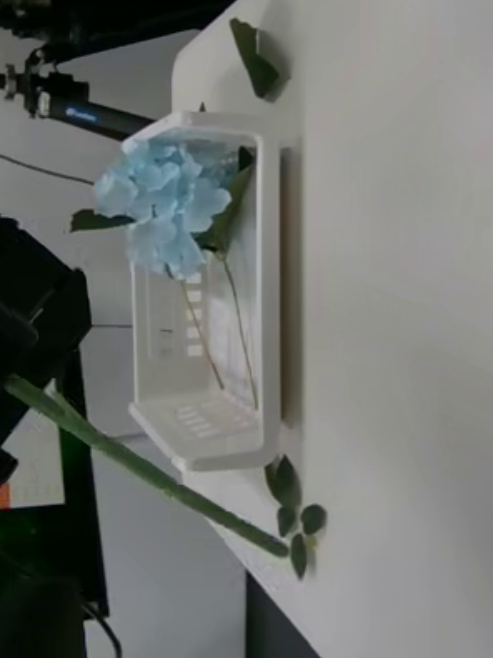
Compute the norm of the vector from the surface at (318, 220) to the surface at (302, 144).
0.09m.

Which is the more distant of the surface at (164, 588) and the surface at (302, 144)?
The surface at (164, 588).

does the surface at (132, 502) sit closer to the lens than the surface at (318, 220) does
No.

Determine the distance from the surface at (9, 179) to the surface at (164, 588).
1.69m.

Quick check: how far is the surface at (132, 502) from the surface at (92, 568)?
0.85m.

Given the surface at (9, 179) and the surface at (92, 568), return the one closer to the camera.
The surface at (92, 568).

